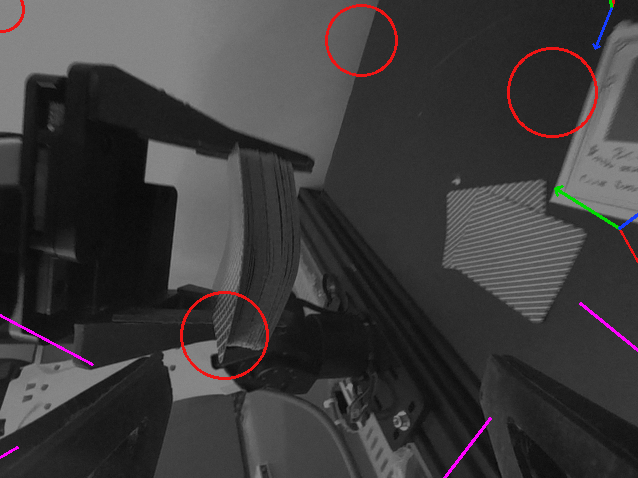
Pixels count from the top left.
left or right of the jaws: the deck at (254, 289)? For the deck at (254, 289), it's left.
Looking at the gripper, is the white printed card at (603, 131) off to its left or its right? From what I can see, right.
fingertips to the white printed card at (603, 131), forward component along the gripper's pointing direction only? 0.129 meters more.
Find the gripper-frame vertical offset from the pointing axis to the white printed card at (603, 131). 0.036 meters up.
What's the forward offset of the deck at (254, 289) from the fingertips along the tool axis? Approx. 0.025 meters.
